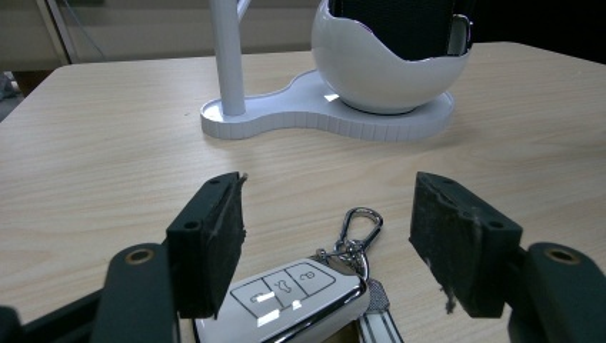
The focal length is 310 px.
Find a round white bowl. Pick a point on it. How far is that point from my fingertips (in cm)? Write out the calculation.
Where the fingertips would meet: pixel (329, 192), depth ≈ 11.4 cm
Round white bowl: pixel (382, 83), depth ≈ 23.7 cm
Forward = object depth - fingertip depth = 23.7 - 11.4 = 12.3 cm
Right of the fingertips ≈ 5.1 cm
Down from the fingertips ≈ -7.5 cm
Total distance = √(forward² + right² + down²) = √(12.3² + 5.1² + (-7.5)²) = 15.3 cm
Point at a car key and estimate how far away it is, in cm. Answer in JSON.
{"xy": [293, 303], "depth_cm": 11.2}
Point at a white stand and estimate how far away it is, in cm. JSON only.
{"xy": [302, 106], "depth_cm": 28.1}
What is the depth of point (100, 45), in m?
1.27
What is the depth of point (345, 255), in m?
0.15
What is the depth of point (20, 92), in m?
1.72
